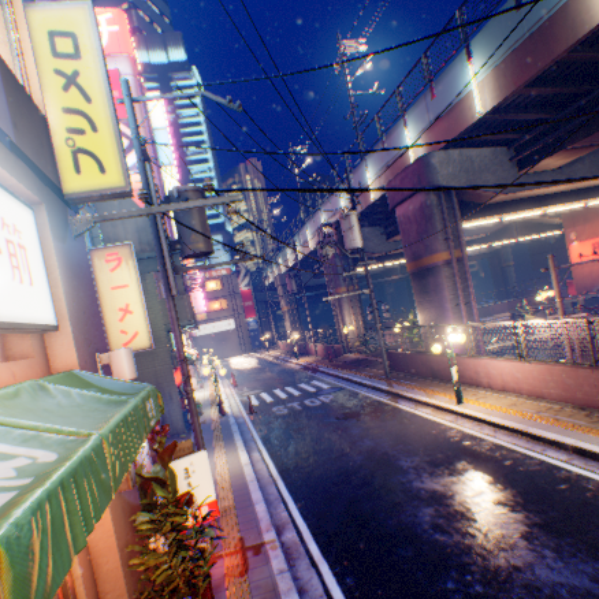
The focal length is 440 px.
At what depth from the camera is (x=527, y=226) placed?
124 ft

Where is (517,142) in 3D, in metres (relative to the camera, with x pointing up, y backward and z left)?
(6.42, -18.93, -9.02)

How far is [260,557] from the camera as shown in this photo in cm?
670

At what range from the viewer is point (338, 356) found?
103 feet

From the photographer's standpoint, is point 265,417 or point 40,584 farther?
point 265,417

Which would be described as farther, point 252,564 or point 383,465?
point 383,465

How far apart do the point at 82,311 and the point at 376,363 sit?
20940mm

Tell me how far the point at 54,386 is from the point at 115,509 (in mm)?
2166

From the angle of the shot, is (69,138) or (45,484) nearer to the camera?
(45,484)

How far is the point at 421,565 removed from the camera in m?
6.09

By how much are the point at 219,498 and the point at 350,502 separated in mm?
2985

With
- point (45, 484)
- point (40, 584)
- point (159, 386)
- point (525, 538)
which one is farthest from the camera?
point (159, 386)

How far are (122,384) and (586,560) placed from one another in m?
6.24

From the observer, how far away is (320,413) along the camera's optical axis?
16.7 m

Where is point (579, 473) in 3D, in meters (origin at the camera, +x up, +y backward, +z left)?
(-3.22, -7.99, -5.11)

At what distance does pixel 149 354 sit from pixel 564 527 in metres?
14.6

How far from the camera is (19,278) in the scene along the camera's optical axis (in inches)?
153

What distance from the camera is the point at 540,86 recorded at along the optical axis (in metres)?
15.0

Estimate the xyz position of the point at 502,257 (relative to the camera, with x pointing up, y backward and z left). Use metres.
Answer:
(5.48, -61.31, -27.70)

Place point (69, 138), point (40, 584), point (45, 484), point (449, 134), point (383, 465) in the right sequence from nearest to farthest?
point (40, 584), point (45, 484), point (69, 138), point (383, 465), point (449, 134)

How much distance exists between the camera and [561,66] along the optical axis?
14.3 metres

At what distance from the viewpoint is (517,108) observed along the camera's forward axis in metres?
16.7

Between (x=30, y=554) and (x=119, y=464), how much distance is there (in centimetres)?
137
